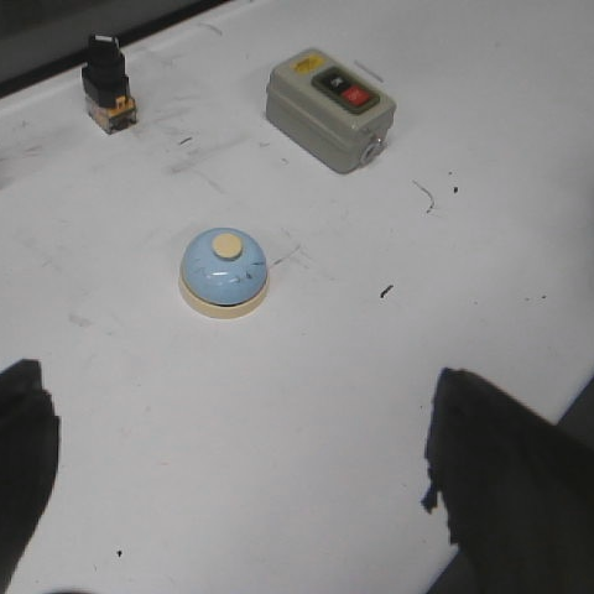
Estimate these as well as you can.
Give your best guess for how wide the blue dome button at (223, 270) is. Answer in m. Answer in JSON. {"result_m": 0.057}
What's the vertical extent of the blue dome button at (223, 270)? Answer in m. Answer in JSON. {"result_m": 0.042}
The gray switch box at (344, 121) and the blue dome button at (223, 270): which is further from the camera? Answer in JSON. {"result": "gray switch box"}
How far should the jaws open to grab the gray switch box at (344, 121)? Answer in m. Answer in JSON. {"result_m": 0.071}
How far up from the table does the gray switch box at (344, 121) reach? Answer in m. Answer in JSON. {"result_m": 0.055}
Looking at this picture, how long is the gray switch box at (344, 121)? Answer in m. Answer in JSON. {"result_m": 0.109}
